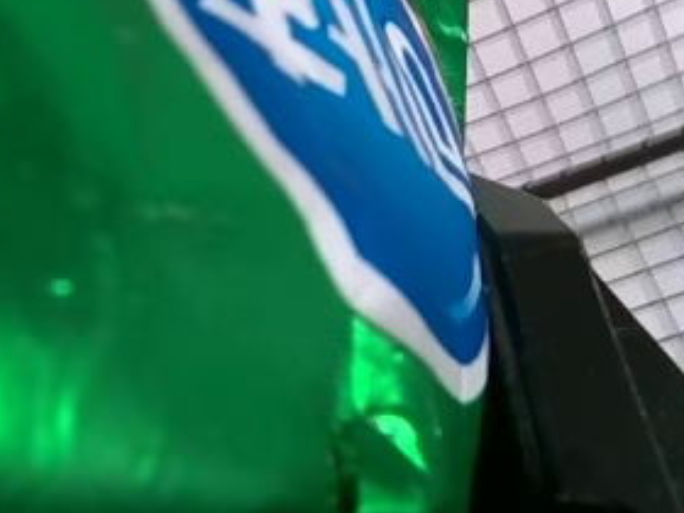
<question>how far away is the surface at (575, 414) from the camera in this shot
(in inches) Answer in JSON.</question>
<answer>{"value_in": 2.7}</answer>
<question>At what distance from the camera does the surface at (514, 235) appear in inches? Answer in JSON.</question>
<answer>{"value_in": 3.1}</answer>
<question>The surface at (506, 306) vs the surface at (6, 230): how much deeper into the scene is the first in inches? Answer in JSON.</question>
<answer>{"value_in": 1.2}</answer>
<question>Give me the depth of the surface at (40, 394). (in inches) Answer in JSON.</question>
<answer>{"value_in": 1.8}</answer>
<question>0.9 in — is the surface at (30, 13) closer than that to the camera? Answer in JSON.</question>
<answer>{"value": false}</answer>
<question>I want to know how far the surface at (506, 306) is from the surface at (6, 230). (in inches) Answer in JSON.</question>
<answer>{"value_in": 1.6}</answer>
